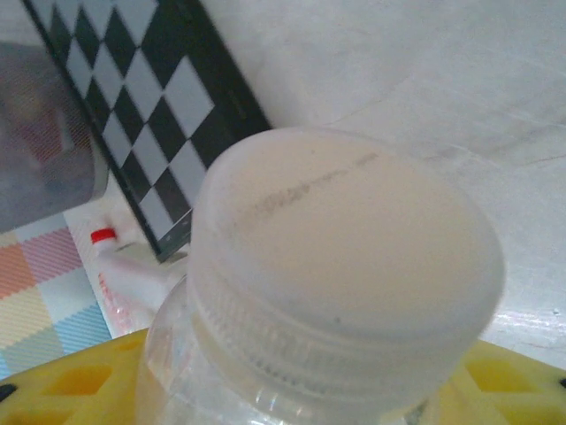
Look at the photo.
Comparing pixel (554, 324) and pixel (160, 349), the smaller distance from the camera belongs to pixel (160, 349).
In this image, the depth of pixel (48, 279) is roughly 68.1 centimeters.
The camera is separated from pixel (156, 40) by 24.0 centimeters.
The distance between the lens and pixel (170, 365) is 7.0 centimeters.
From the viewpoint of this photo, pixel (173, 55) is 23.3 centimeters away.
